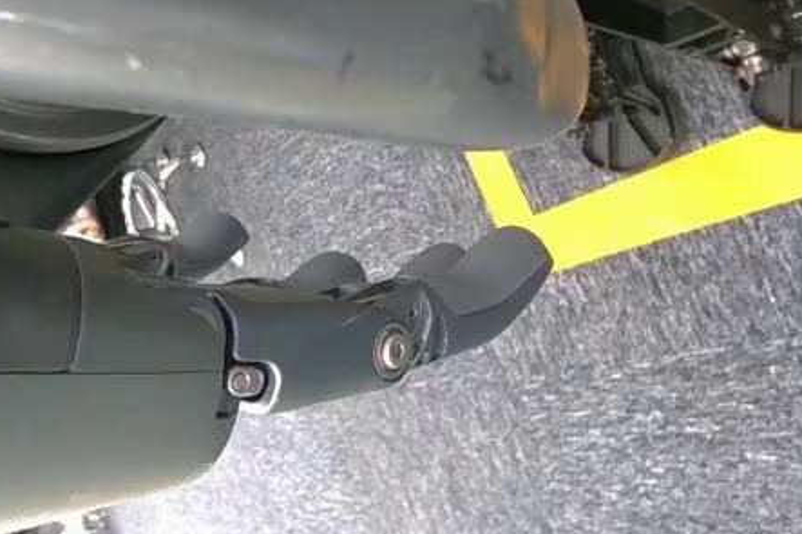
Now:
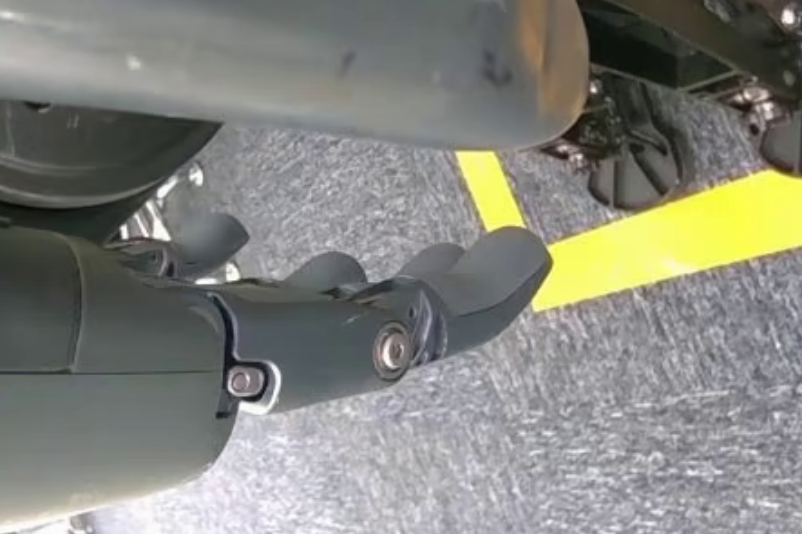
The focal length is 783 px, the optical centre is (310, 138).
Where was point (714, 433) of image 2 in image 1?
[711, 389]
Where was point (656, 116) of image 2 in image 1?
[648, 77]
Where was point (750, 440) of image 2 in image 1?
[747, 395]
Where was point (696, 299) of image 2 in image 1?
[691, 258]
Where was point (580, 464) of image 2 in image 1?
[581, 426]
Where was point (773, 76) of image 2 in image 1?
[761, 29]
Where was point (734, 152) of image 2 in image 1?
[725, 110]
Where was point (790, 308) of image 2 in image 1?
[783, 262]
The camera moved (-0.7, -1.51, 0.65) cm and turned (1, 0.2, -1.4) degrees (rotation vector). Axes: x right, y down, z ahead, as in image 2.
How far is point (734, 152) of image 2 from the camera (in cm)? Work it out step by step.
Same point in image 1: (725, 110)
Lens distortion: small
Without the rotation = (725, 110) rotated by (-1, -0.2, 1.4) degrees = (722, 134)
Parallax in y = 134 - 152 = -18 px
Pixels from centre = 134 - 138 = -4 px
Depth = (focal length × move down - pixels from centre × move ahead) / parallax = (783 × (-1.51) - (-4) × 0.65) / (-18) = (-1182.33 - (-2.6)) / (-18) = -1179.73 / (-18) = 65.5 cm
